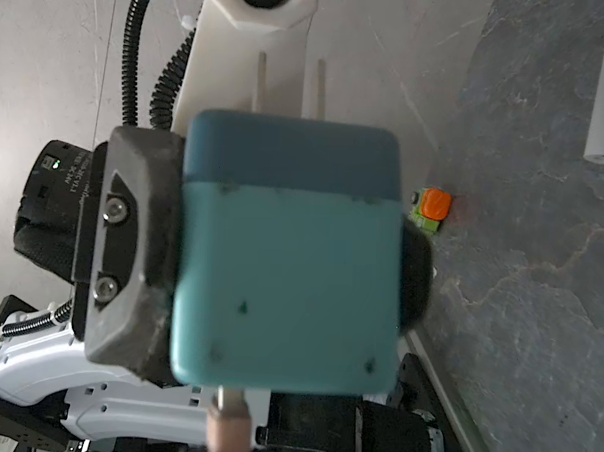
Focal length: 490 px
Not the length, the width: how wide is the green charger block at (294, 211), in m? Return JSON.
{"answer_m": 0.037}
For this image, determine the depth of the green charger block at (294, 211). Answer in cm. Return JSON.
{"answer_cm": 8.2}
